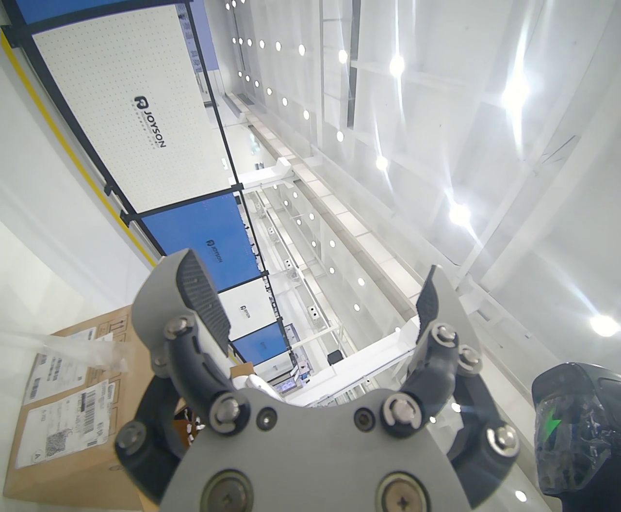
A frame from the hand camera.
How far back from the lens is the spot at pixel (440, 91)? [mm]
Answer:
5676 mm
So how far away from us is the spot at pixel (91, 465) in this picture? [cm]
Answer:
22.6 cm
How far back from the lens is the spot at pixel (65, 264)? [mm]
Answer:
1286 mm
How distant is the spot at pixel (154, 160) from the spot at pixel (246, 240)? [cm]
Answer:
132.3 cm
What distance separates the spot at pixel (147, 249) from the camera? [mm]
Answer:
2463 mm
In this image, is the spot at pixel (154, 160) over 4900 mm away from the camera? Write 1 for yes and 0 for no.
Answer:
0
